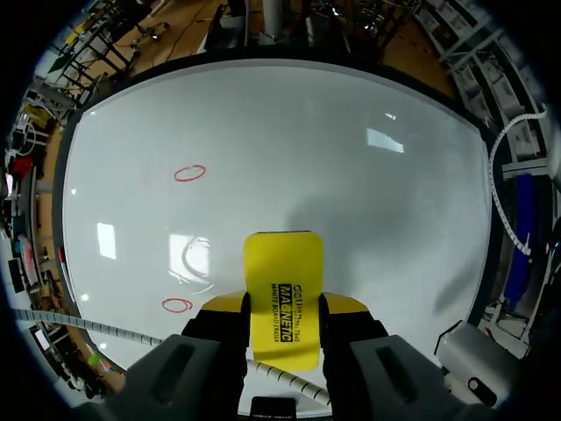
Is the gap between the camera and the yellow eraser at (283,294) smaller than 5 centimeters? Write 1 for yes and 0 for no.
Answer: 0
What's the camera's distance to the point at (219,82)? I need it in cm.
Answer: roughly 17.5 centimeters
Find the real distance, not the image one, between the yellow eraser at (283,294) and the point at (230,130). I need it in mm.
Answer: roughly 166 millimeters
